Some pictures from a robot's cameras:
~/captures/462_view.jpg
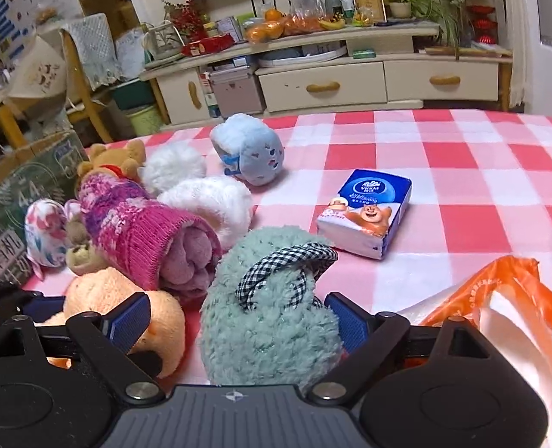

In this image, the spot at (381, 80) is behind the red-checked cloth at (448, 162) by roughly 0.881m.
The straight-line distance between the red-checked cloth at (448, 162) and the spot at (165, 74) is 1.438m.
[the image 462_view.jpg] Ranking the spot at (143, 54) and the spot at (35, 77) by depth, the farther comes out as the spot at (143, 54).
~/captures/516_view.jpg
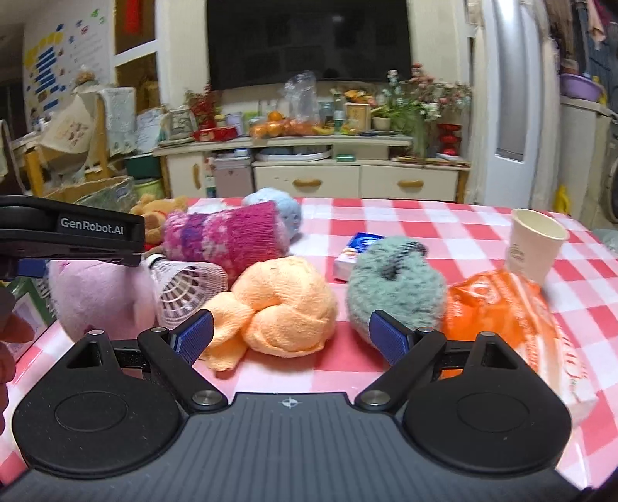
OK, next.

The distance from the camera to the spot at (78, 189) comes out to 0.436m.
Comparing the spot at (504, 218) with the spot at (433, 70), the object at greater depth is the spot at (433, 70).
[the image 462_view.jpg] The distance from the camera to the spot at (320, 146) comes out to 0.367m.
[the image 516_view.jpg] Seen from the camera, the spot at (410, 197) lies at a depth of 1.400m.
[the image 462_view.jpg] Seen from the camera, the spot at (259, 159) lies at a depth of 0.306m.
